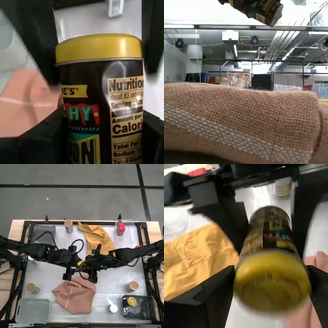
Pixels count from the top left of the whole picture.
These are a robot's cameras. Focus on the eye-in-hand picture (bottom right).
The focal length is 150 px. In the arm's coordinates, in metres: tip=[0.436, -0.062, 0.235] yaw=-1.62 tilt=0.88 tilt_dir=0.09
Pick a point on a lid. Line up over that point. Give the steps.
Lid: pixel (270, 280)
Going straight down, the gripper lands at: (272, 273)
Gap right in the image ≈ 0.001 m
Gap up in the image ≈ -0.013 m
Image right, in the arm's axes = (cos(yaw), sin(yaw)) = (cos(-1.62), sin(-1.62)) = (-0.049, -0.999)
Image up, in the arm's axes = (-sin(yaw), cos(yaw)) = (0.999, -0.049)
Move = gap right × image right + gap up × image up = 0.001 × (-0.049, -0.999) + (-0.013) × (0.999, -0.049) = (-0.013, 0.000) m
Goal = tip + move = (0.436, -0.062) + (-0.013, 0.000) = (0.423, -0.062) m
Distance to move = √((-0.013)² + 0.000²) = 0.013 m
Lined up before moving (within 0.02 m)? 0.013 < 0.02, so yes
